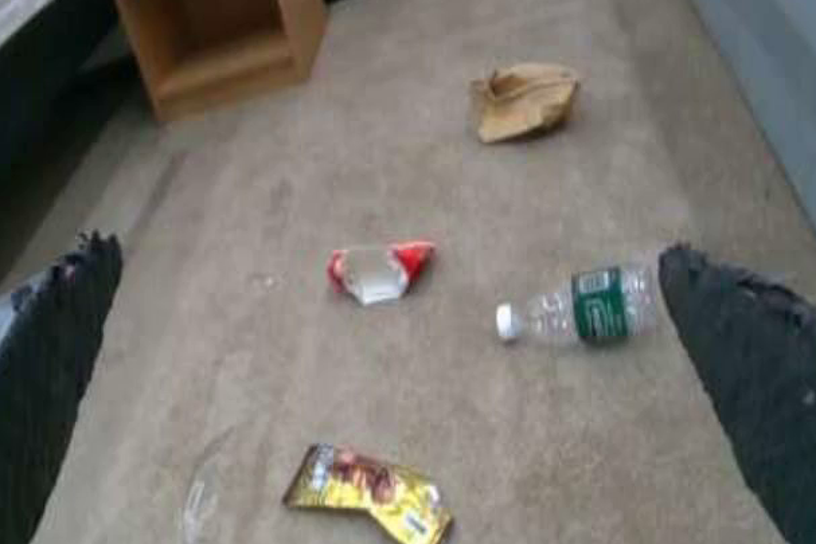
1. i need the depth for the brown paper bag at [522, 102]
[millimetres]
approximately 1093 millimetres
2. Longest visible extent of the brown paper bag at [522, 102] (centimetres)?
approximately 17.8 centimetres
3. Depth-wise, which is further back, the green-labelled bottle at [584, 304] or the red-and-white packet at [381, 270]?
the red-and-white packet
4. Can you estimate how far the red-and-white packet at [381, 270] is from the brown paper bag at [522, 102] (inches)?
approximately 14.1 inches
